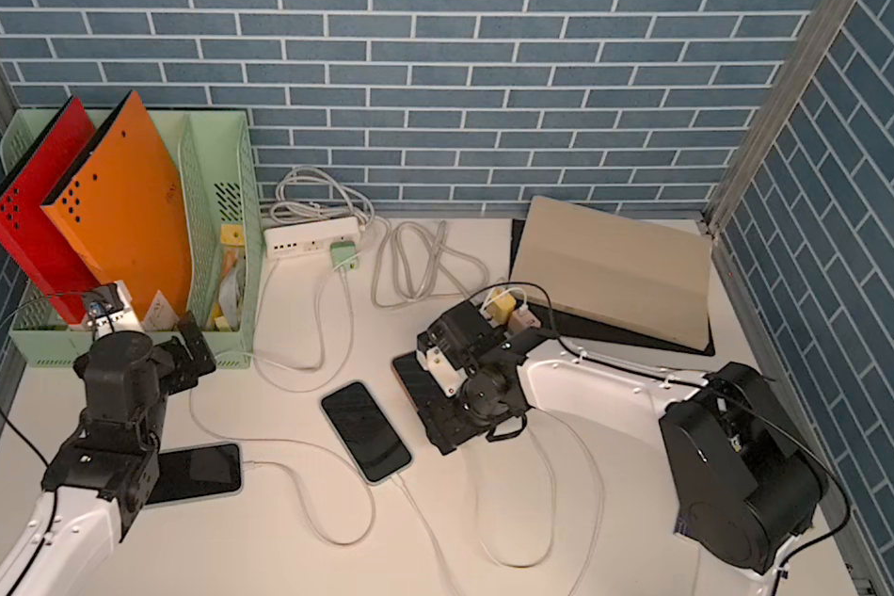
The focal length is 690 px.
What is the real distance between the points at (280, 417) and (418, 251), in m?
0.381
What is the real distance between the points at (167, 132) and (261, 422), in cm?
44.4
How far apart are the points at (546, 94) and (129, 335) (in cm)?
74.2
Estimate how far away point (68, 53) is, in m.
1.026
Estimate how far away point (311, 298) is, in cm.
111.6
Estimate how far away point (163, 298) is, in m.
1.014
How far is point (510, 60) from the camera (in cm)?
103.2
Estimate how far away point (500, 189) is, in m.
1.235
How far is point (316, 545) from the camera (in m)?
0.863
